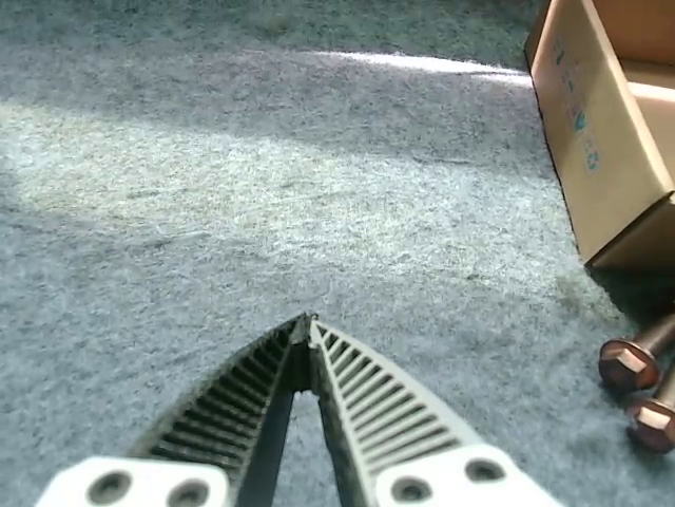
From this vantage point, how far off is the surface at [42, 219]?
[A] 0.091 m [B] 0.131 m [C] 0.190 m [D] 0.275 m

[C]

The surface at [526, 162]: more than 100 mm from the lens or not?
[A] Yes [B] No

[A]

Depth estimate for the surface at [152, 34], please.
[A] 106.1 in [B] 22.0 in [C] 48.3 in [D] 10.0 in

[D]

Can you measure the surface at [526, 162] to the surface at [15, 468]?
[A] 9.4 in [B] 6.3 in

[A]

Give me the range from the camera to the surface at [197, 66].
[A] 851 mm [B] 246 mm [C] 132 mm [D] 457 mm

[B]

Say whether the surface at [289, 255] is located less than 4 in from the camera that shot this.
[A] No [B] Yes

[A]

